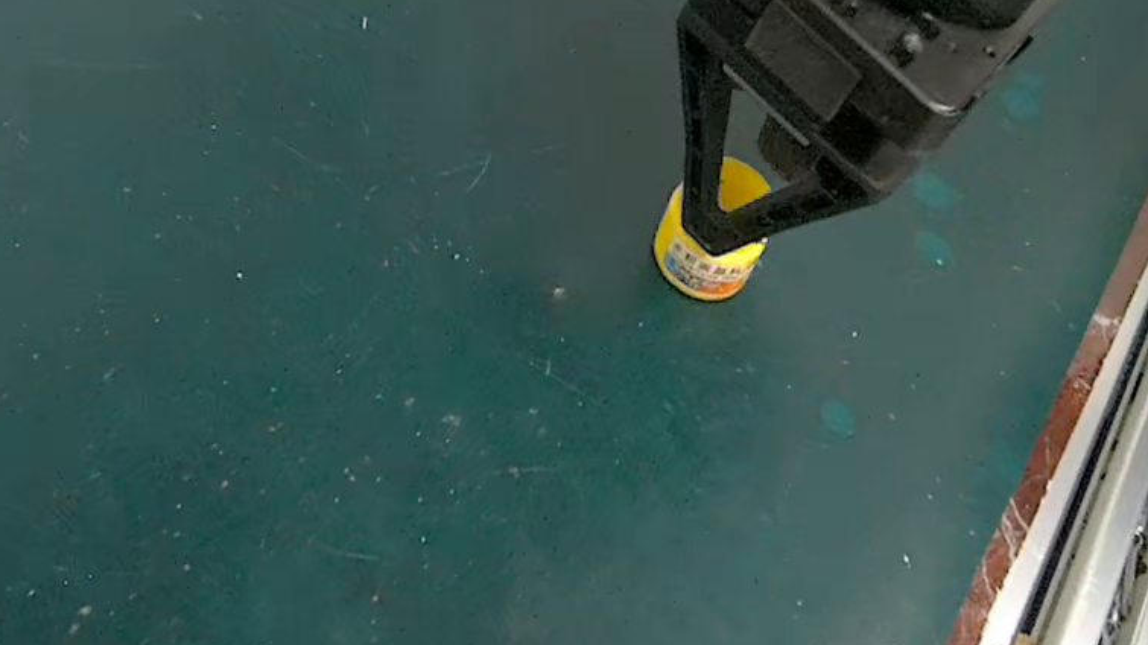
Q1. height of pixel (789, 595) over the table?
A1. 0.0 centimeters

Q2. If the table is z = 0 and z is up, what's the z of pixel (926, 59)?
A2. 12.5 centimeters

